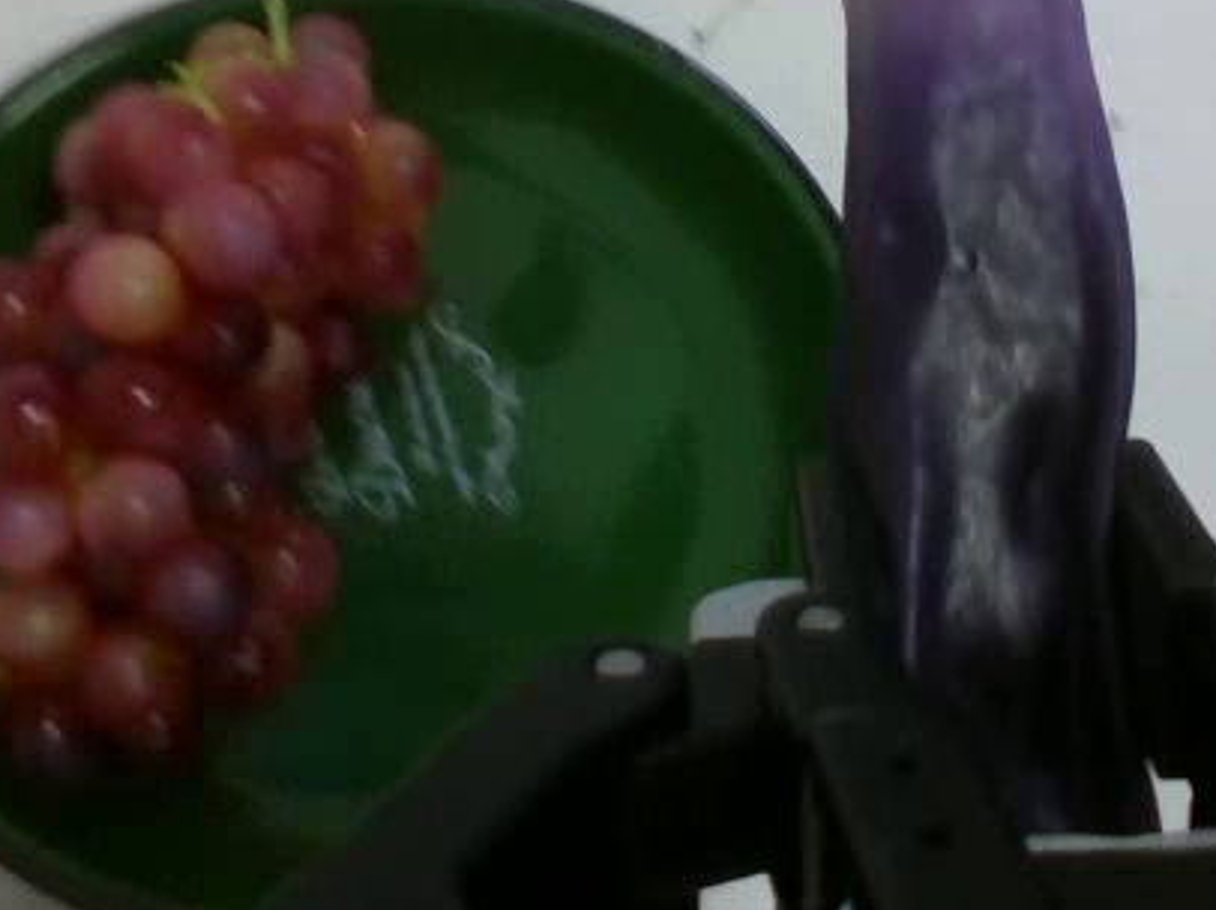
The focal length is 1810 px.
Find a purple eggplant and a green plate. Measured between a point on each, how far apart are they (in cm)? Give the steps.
Purple eggplant: at (986, 345), depth ≈ 16.9 cm
Green plate: at (573, 444), depth ≈ 40.7 cm
Gap in the image plane ≈ 5.8 cm
Depth gap = 40.7 - 16.9 = 23.8 cm
Straight-line distance = √(gap in the image plane² + depth gap²) = √(5.8² + 23.8²) = 24.5 cm
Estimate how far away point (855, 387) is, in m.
0.176
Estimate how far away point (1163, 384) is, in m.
0.429
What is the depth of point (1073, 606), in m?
0.167
